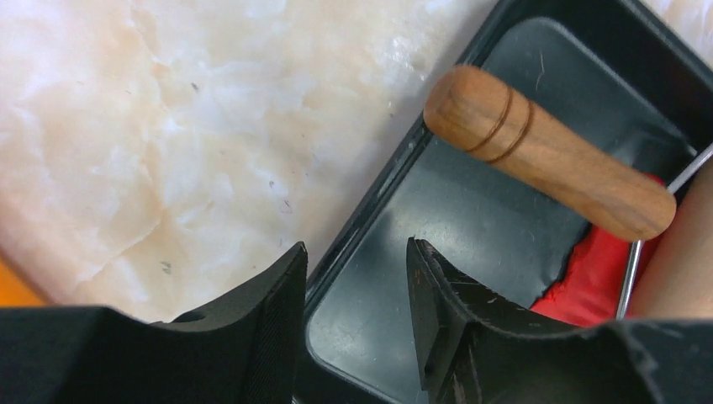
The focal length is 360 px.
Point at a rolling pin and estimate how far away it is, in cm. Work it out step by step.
Pixel: (478, 114)
Opposite edges: (533, 186), (568, 128)
Apparent span = √((568 − 533)² + (186 − 128)²) = 68 px
Real span ≈ 2.5 cm
Depth = focal length × real span ÷ apparent span = 360 × 2.5 ÷ 68 = 13.2 cm
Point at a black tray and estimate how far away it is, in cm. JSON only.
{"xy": [588, 55], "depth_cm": 18.0}
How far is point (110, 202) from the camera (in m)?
0.17
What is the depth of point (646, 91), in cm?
18.4
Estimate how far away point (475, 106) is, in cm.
12.7
